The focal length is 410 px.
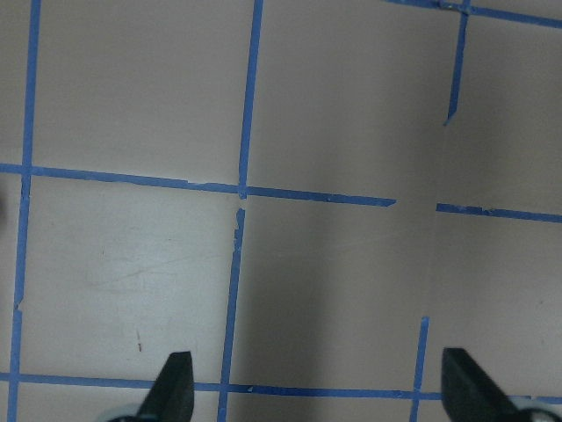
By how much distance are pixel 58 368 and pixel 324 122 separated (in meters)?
0.421

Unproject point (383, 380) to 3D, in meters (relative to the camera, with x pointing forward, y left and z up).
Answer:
(0.509, -0.125, -0.209)

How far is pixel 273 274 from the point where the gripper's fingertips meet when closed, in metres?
0.326

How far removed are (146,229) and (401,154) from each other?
0.312m

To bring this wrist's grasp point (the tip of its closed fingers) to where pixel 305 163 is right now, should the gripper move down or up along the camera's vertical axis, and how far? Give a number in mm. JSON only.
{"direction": "up", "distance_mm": 115}

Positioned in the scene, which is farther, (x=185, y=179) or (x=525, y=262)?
(x=525, y=262)

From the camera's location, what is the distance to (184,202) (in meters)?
0.468

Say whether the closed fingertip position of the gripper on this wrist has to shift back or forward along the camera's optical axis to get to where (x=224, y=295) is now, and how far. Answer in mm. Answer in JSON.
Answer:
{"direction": "forward", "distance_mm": 321}

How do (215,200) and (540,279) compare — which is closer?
(215,200)

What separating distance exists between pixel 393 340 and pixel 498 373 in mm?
149

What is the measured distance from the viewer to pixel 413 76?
0.481 meters

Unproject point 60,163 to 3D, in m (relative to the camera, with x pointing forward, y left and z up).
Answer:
(0.452, 0.248, 0.055)

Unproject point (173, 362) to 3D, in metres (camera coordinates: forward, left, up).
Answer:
(0.136, 0.037, -0.050)

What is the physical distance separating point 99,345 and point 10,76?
0.315m

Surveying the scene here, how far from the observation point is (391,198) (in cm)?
49.1

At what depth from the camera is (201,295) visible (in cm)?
47.9

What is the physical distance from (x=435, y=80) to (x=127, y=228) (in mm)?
398

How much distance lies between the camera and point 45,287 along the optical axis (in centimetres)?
46.2

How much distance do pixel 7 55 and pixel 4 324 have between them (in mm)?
298

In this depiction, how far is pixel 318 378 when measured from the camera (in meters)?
0.501

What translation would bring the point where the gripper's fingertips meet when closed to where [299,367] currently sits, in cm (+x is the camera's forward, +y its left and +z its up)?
(33.7, -0.8, -13.1)

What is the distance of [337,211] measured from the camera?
48.6cm

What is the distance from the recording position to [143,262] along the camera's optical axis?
0.470m

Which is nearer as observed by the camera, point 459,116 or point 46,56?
point 46,56

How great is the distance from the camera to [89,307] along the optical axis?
46.8 cm
